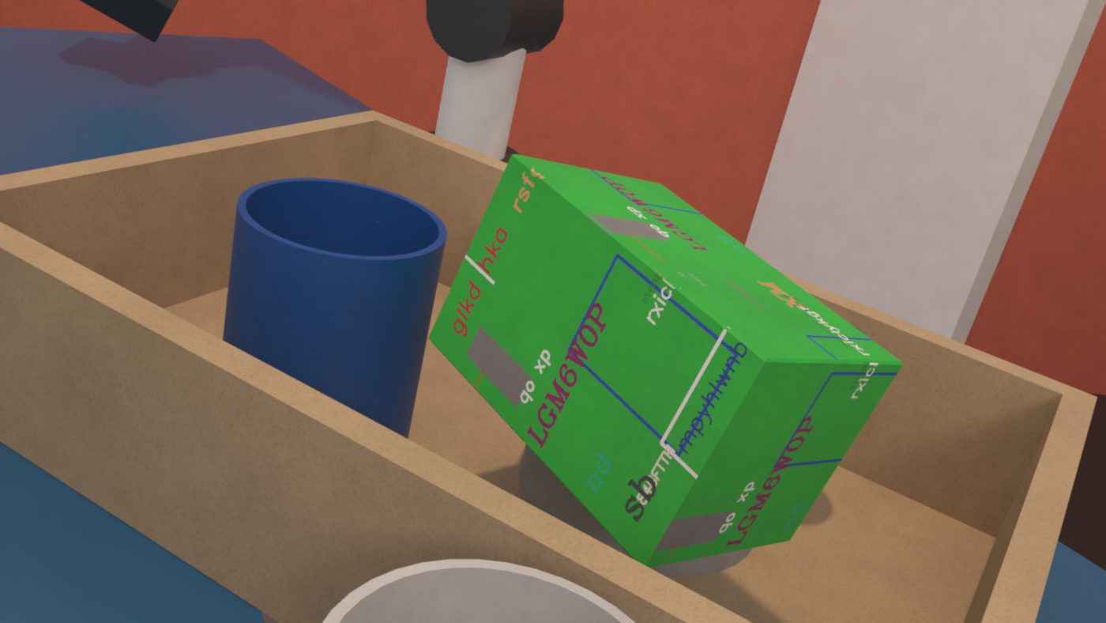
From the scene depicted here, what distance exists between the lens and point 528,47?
68.1 centimetres

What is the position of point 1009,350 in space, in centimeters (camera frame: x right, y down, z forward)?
(128.3, 11.0, 312.9)

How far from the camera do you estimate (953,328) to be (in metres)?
2.29

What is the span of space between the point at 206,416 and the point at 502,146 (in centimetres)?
39.6

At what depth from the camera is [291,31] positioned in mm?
2453

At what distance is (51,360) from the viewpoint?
0.37 metres

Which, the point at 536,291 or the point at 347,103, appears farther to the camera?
the point at 347,103

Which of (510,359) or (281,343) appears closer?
(510,359)

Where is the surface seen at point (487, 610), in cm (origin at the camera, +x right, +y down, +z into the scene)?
(-1.5, 7.0, 26.1)

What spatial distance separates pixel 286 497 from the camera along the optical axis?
1.075 ft

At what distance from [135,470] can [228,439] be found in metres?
0.05

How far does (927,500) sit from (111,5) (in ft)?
2.11

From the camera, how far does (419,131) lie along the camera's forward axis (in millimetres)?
585

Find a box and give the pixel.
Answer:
(656, 361)

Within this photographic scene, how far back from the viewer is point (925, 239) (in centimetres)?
230.8

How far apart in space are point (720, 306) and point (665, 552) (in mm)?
70

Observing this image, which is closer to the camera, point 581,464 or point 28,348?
point 581,464

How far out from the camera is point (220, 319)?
0.51 m
